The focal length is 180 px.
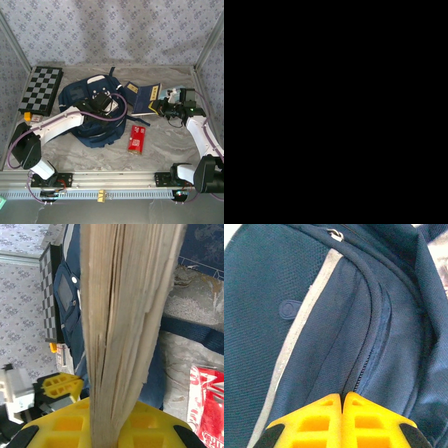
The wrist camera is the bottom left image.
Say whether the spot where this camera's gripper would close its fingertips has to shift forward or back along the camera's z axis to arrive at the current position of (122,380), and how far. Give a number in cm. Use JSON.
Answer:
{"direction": "back", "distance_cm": 3.7}

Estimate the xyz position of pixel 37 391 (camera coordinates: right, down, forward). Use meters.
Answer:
(-0.111, 0.083, 0.265)

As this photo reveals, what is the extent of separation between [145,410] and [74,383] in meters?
0.24

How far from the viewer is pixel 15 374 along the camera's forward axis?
22.0cm

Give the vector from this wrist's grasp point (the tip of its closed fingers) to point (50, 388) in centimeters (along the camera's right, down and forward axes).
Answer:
(-9.2, 4.5, 18.3)

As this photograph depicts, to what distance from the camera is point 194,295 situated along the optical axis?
247 millimetres

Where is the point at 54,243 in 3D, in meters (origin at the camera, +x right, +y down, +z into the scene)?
(-0.236, -0.374, 0.724)

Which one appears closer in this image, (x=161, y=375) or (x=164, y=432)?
(x=164, y=432)

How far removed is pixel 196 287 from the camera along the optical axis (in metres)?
0.24

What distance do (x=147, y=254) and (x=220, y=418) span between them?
0.24 meters

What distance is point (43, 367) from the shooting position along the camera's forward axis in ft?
2.70

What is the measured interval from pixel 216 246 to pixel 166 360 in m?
0.17

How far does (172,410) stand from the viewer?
0.963ft

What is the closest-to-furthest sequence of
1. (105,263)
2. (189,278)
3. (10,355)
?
(105,263) < (189,278) < (10,355)

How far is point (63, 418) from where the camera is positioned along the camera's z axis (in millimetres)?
70

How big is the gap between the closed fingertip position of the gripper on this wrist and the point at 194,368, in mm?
192

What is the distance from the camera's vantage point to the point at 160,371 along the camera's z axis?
0.27m

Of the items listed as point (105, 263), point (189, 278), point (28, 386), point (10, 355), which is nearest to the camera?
point (105, 263)

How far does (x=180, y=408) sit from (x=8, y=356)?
2.363ft

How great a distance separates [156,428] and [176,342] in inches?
8.97

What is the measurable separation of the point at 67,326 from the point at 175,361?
309 mm

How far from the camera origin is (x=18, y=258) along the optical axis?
0.79m

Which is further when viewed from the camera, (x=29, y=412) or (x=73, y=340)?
(x=73, y=340)

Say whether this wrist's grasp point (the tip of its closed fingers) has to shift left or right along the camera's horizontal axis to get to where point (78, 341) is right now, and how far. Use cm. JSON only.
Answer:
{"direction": "left", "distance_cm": 7.6}

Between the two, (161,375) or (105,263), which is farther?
(161,375)

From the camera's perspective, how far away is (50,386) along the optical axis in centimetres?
27.8

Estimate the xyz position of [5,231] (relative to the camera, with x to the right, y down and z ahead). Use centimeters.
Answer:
(-38.6, -38.0, 63.7)
